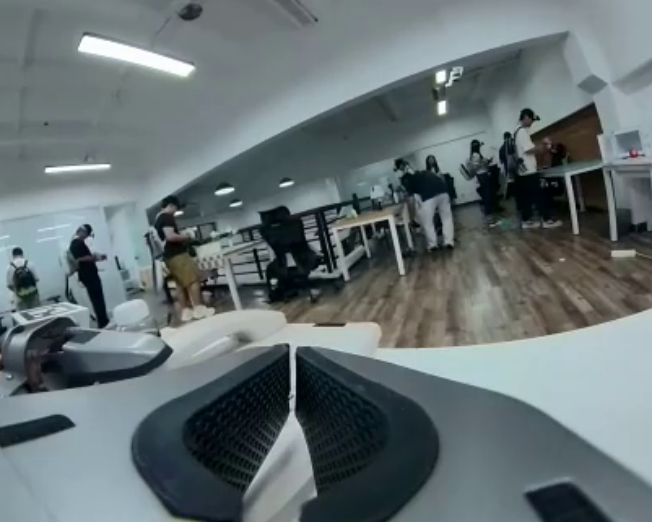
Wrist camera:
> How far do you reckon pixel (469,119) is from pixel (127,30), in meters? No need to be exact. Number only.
6.3
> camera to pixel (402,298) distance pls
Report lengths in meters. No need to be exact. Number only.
2.1
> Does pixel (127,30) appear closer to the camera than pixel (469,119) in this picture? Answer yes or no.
yes
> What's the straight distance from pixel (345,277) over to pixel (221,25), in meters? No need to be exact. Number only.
3.4
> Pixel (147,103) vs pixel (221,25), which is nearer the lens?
pixel (221,25)
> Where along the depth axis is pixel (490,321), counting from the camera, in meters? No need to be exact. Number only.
1.4
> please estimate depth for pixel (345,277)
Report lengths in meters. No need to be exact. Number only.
3.0
